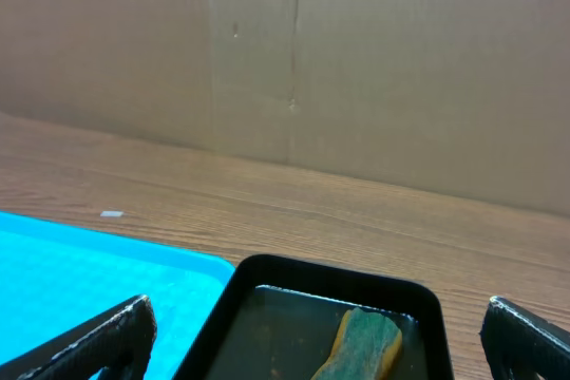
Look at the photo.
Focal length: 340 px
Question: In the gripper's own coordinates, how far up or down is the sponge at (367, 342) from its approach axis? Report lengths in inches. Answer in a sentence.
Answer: The up/down move of the end effector in its own frame that lines it up with the sponge at (367, 342) is 6.0 in down.

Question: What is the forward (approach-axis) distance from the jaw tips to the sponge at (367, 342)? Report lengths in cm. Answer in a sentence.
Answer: In the gripper's forward direction, the gap from the tips to the sponge at (367, 342) measures 12.4 cm.

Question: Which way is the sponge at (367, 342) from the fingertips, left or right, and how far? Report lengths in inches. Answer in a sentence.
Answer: The off-center distance of the sponge at (367, 342) from the gripper centerline is 1.6 in to the right.

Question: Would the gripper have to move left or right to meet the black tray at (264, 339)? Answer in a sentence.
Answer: From the hand's current position, the black tray at (264, 339) is to the left.

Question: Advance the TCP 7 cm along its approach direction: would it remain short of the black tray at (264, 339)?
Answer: yes

